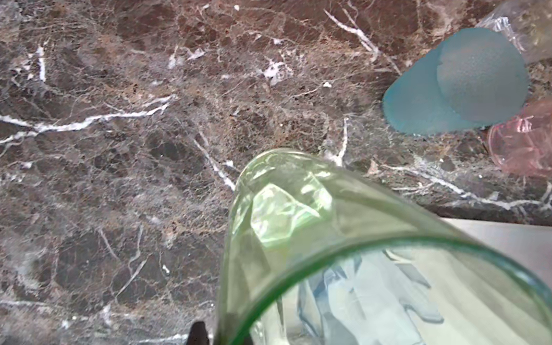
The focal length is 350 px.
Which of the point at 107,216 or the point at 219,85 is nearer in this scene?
the point at 107,216

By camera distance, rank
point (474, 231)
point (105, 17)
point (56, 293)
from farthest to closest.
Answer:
point (474, 231), point (105, 17), point (56, 293)

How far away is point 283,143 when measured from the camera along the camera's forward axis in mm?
403

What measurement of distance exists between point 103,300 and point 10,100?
231 millimetres

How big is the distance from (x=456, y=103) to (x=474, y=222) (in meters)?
0.159

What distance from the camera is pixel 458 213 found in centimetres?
43.6

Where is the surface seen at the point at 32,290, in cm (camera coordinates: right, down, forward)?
(-25.6, 11.6, 34.3)

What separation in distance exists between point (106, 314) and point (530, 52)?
19.74 inches

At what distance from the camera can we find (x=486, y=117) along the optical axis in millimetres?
321

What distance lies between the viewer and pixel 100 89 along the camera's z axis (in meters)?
0.366

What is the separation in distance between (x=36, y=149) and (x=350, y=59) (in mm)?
370

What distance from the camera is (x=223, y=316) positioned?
3.15 inches

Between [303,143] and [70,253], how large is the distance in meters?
0.278

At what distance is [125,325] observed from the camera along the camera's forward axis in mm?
360

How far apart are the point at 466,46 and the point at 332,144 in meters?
0.152

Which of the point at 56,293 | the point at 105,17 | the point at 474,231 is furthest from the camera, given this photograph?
the point at 474,231

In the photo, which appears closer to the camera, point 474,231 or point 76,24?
point 76,24

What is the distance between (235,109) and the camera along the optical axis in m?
0.395

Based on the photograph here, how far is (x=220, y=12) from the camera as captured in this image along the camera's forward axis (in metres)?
0.397

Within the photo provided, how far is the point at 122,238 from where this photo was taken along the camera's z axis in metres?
0.363

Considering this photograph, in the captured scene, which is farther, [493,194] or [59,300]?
[493,194]

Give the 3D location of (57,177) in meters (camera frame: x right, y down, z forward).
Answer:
(-0.239, 0.006, 0.352)

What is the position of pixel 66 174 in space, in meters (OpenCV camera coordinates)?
(-0.230, 0.003, 0.355)
